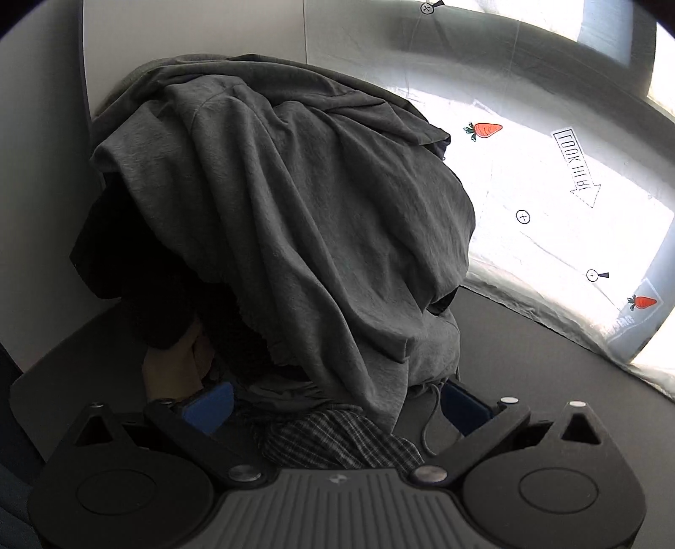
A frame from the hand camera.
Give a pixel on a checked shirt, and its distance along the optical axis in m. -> x=342, y=437, 0.32 m
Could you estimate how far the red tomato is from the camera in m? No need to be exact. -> Not in frame.
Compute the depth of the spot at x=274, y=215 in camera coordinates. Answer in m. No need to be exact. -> 0.19
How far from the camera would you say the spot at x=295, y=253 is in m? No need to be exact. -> 0.21
